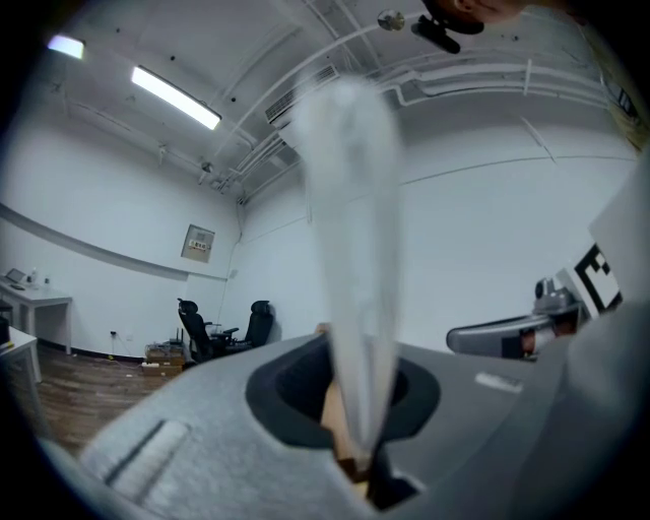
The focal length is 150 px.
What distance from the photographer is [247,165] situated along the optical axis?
1.90 metres

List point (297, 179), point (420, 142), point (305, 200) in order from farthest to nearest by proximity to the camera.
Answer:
point (297, 179) → point (305, 200) → point (420, 142)

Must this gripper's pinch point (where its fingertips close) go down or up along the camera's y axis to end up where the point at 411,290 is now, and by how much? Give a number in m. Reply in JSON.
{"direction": "down", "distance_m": 0.163}

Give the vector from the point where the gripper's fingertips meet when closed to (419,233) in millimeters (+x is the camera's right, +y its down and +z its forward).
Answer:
(641, -242, 903)

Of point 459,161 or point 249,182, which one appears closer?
point 459,161

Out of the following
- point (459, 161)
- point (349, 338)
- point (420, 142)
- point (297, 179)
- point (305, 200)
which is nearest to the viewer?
point (349, 338)

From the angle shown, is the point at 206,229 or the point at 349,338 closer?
the point at 349,338

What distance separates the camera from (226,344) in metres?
1.43

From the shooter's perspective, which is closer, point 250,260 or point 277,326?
point 277,326

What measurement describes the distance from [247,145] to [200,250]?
172.4 centimetres

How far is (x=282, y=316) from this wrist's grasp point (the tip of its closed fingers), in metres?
1.62

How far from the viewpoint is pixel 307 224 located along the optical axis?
1672mm

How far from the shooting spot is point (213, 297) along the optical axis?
209.4 cm

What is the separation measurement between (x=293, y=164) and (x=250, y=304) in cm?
203.7

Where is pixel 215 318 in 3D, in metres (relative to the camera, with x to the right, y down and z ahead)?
(-1.849, 0.961, 2.048)

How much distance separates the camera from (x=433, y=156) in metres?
1.06

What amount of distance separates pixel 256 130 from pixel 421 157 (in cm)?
197.7

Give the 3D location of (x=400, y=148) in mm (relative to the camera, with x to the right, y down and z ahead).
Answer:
(703, -1106, 1262)

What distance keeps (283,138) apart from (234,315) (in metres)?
2.49

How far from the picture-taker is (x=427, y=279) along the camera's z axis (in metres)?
0.92

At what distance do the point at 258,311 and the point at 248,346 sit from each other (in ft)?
1.57

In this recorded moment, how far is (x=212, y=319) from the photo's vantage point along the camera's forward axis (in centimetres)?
200.4

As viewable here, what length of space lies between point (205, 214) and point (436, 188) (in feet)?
10.23

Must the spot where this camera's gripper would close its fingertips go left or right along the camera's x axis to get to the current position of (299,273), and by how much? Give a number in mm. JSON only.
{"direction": "left", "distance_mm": 331}

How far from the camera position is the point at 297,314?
1.44 m

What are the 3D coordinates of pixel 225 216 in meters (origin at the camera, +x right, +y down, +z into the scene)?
(-1.880, -0.762, 2.400)

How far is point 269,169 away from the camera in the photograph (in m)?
2.13
